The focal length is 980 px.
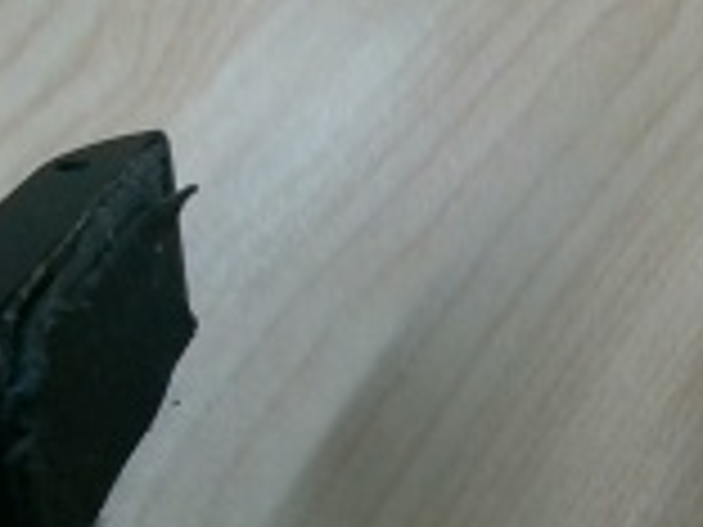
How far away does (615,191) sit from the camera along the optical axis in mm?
128

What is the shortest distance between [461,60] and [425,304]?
0.119 ft

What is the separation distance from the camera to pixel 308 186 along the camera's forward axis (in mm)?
137

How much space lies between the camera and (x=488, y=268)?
0.422 feet

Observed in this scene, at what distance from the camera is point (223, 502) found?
126 millimetres

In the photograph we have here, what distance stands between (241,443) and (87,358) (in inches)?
1.85

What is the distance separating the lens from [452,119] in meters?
0.136

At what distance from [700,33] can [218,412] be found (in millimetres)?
84

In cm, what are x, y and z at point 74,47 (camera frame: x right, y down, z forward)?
(-4.1, -3.3, 15.1)

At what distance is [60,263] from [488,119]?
71mm

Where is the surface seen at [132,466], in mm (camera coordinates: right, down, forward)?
(-27, 26, 129)

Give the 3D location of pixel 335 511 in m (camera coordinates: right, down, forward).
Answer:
(-0.001, 0.030, 0.123)

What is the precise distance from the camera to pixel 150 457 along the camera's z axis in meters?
0.129

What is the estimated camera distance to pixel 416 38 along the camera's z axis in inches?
5.56

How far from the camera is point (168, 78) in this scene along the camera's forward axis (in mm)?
147

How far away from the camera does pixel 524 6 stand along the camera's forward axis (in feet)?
0.458

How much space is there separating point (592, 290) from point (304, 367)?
0.039m

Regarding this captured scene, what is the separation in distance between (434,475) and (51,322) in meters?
0.059
